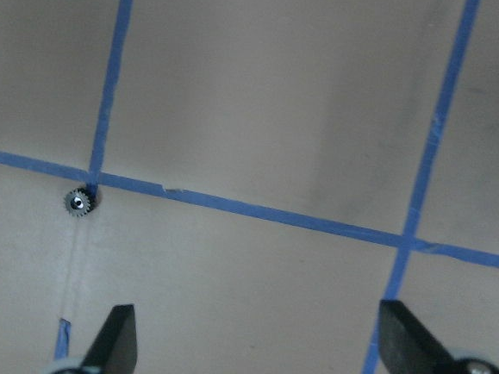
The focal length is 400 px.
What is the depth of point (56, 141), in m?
0.310
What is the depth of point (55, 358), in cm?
33.1
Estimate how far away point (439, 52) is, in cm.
28.4
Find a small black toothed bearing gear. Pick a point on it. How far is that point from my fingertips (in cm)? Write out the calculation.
Where the fingertips would meet: at (255, 314), depth ≈ 16.0 cm
Small black toothed bearing gear: at (80, 199), depth ≈ 30.9 cm
Ahead = object depth − fingertip depth = 30.9 − 16.0 = 14.9 cm
Right of the fingertips ≈ -12.6 cm
Down from the fingertips ≈ -3.3 cm
Straight-line distance = √(ahead² + right² + down²) = √(14.9² + (-12.6)² + (-3.3)²) = 19.8 cm
